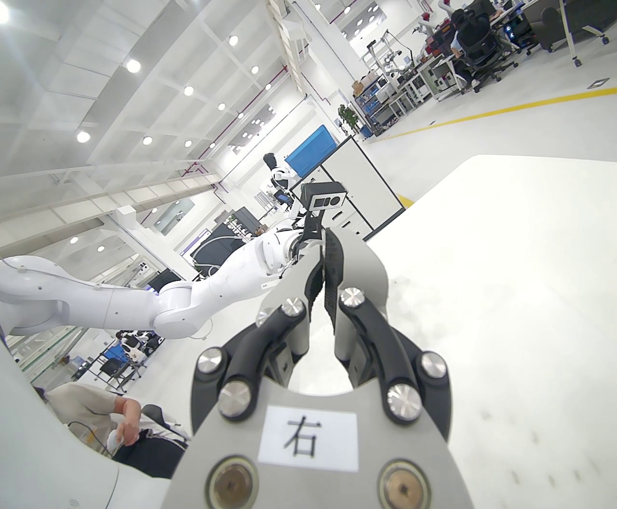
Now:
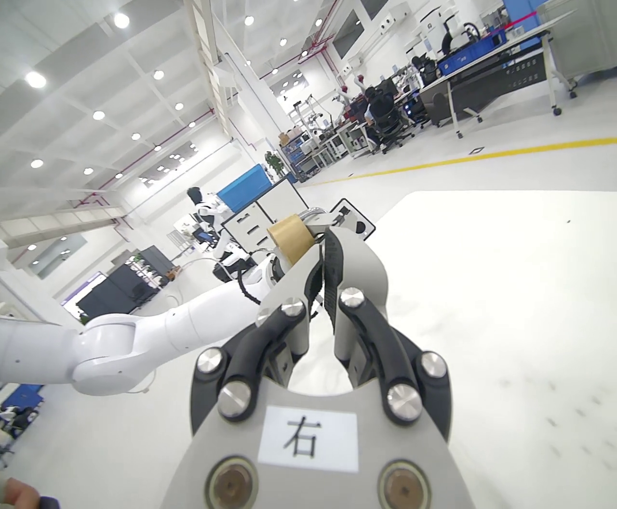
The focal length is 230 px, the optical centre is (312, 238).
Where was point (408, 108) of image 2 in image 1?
[510, 29]
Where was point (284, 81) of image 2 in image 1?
[358, 18]
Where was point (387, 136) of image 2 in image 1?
[480, 69]
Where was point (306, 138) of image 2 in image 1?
[383, 83]
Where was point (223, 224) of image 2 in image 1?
[292, 190]
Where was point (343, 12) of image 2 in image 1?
out of view
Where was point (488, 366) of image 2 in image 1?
[479, 390]
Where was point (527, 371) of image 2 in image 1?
[517, 410]
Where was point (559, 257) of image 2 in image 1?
out of view
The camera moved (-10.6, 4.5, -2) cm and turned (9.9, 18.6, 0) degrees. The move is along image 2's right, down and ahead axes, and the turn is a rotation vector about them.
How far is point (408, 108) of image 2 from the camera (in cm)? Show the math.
In image 1: (510, 29)
Lens distortion: too large to triangulate
Depth by eye ≈ 439.0 cm
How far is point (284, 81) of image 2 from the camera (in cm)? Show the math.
In image 1: (358, 18)
Lens distortion: too large to triangulate
Depth by eye ≈ 650.7 cm
